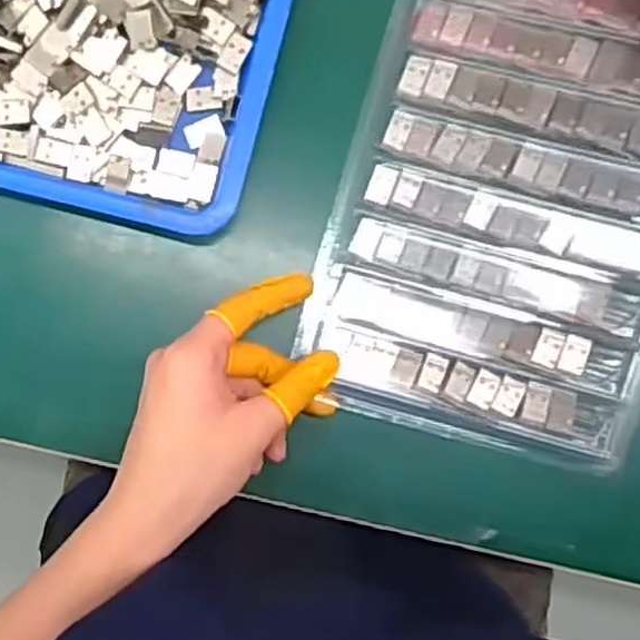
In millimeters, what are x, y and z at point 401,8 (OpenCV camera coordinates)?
(37, -155, 412)

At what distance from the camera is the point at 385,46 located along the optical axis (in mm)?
413

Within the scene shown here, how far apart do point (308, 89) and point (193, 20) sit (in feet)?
0.238

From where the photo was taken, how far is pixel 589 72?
419 mm

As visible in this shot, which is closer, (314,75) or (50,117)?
(50,117)

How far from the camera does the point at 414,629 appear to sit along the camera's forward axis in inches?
12.86

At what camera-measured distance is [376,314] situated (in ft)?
1.324

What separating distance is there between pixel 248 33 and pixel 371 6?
2.75 inches

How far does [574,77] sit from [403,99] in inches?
3.22

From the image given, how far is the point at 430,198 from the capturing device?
1.342 feet

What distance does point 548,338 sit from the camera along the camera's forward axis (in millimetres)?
414

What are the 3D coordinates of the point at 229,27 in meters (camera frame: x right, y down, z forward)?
(-0.046, -0.146, 0.393)

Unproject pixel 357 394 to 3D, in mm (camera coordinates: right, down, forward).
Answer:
(17, 38, 400)

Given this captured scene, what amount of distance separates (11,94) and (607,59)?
29.3 centimetres

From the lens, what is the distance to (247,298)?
0.373m

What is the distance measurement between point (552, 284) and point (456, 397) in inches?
2.85

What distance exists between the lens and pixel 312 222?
41.5 cm

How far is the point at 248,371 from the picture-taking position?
15.08 inches

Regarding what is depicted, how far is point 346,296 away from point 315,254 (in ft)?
0.090

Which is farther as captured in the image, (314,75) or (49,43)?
(314,75)
